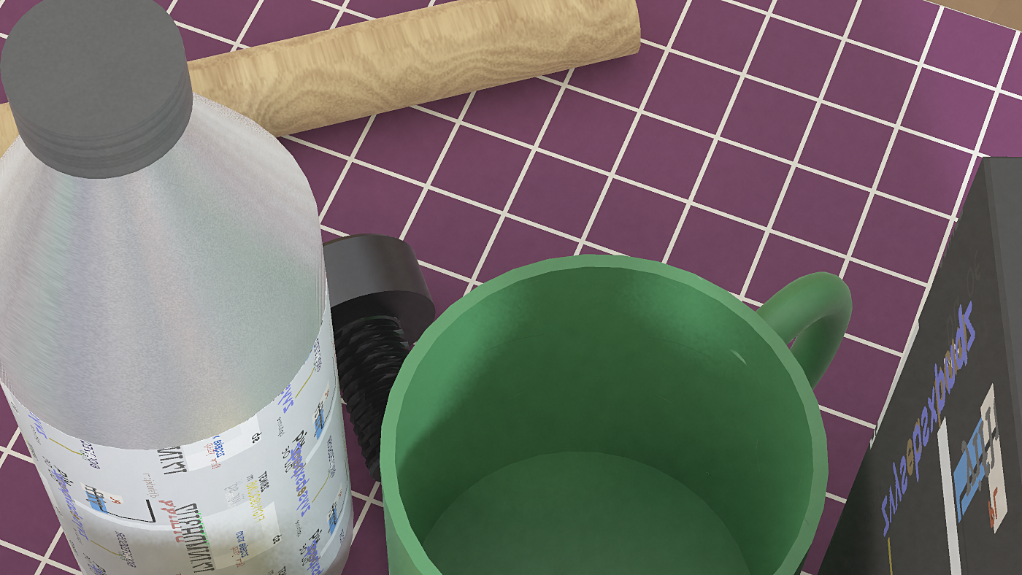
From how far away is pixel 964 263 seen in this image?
1.163 ft

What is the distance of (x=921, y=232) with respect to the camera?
22.54 inches

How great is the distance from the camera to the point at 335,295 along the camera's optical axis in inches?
20.39

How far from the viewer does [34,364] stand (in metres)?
0.391

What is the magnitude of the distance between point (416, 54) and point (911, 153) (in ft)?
0.447

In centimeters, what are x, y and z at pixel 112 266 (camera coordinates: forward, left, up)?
(37.5, 6.9, 0.4)

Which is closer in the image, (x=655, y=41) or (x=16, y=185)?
(x=16, y=185)

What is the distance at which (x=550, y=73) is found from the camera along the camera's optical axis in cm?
58.5

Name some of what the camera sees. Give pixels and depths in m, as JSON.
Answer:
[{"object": "mug", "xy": [611, 425], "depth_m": 0.521}]

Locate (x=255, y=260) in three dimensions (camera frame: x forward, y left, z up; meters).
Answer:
(0.389, 0.046, 0.005)

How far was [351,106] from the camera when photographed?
570mm

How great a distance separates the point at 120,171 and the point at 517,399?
0.165 meters

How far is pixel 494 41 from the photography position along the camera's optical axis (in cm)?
57.1

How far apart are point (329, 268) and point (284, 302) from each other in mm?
124

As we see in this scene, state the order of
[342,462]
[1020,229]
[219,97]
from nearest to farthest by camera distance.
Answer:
[1020,229] → [342,462] → [219,97]

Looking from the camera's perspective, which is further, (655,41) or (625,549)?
(655,41)

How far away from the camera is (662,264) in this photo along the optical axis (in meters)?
0.454

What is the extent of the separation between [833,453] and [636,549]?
58 mm
